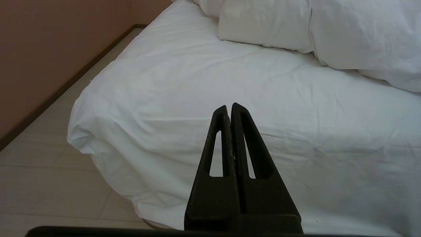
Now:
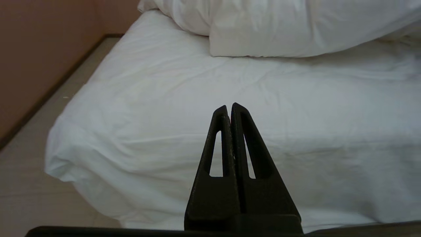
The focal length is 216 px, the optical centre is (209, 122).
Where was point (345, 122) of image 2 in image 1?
[386, 122]
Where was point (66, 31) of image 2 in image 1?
[99, 17]
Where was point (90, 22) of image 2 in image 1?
[123, 11]
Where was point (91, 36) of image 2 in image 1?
[122, 25]
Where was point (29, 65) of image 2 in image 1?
[63, 46]
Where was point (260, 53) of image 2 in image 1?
[295, 43]
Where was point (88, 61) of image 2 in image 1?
[116, 48]
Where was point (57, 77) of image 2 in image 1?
[86, 60]
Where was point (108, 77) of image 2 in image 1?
[136, 55]
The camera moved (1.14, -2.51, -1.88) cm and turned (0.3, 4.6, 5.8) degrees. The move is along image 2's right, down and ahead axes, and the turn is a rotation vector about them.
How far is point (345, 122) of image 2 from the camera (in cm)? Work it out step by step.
Match in image 1: (386, 122)
Lens distortion: small
Corrected for the turn = (386, 122) rotated by (-0.3, -4.6, -5.8) degrees = (358, 107)
Disparity in y = 107 - 122 = -15 px
Pixels from centre = 107 - 122 = -15 px
Depth = (focal length * move down - pixels from centre * move ahead) / disparity = (216 * (-2.51) - (-15) * (-1.88)) / (-15) = (-542.16 - 28.2) / (-15) = -570.36 / (-15) = 38.0 cm
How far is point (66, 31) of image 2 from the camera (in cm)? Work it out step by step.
Match in image 1: (99, 17)
Lens distortion: small
Corrected for the turn = (99, 17) rotated by (-0.3, -4.6, -5.8) degrees = (66, 26)
Disparity in y = 26 - 31 = -5 px, too small to triangulate
Depth ~ 161.8 cm
